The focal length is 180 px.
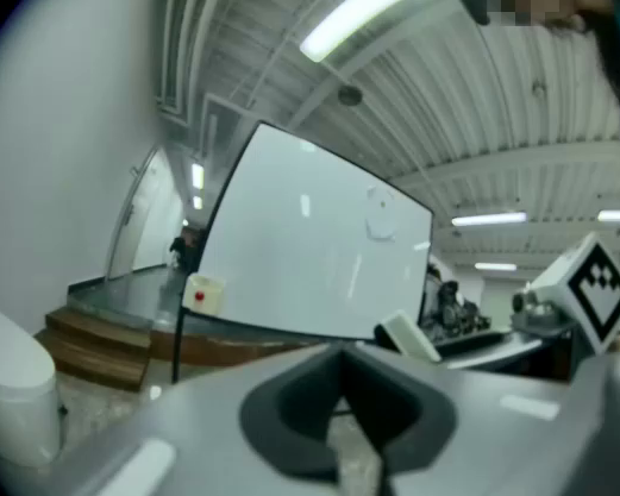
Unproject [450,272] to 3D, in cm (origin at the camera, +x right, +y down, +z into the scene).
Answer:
(379.3, 66.2, 394.1)

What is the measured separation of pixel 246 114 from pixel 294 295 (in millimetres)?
2074

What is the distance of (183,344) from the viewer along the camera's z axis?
4.702 feet

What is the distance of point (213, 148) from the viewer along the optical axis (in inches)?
102.89

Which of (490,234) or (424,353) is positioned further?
(490,234)

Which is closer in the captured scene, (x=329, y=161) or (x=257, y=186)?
(x=257, y=186)

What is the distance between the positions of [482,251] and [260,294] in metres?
5.46

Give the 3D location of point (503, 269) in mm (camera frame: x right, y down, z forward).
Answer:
(4884, 498, 2964)

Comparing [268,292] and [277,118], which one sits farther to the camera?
[277,118]

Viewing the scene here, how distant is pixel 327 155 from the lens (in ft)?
2.84

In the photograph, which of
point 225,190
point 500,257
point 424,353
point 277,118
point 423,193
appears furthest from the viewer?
point 500,257

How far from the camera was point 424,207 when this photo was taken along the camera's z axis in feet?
3.41

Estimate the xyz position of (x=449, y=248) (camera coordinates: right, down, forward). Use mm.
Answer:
(3637, -35, 3861)

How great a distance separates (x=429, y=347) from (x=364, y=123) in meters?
2.32

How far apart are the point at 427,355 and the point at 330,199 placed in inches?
31.45

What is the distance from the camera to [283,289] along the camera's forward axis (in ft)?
2.41

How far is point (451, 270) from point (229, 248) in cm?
534.4

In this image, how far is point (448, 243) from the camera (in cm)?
369.4

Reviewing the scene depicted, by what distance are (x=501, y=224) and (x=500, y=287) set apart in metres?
2.19

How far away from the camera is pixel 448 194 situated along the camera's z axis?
2.35 m

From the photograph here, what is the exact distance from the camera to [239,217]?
28.29 inches

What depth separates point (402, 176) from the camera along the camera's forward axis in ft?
7.82

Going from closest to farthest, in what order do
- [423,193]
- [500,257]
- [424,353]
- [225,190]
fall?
[424,353]
[225,190]
[423,193]
[500,257]
